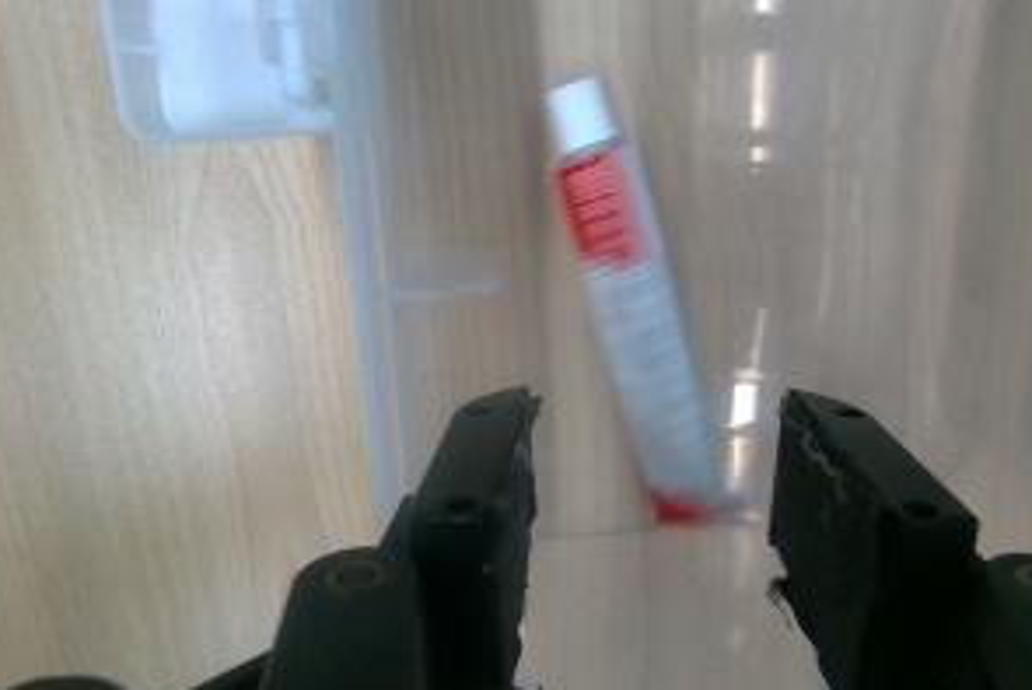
How wide does the tube near (634, 299) measure (centimeters)?
Answer: 2.4
how long the tube near (634, 299) in real life
Measure in centimeters.
Answer: 13.3
how far away is the tube near (634, 299) from the camera in this shot
Measure in centimeters.
Answer: 21.0
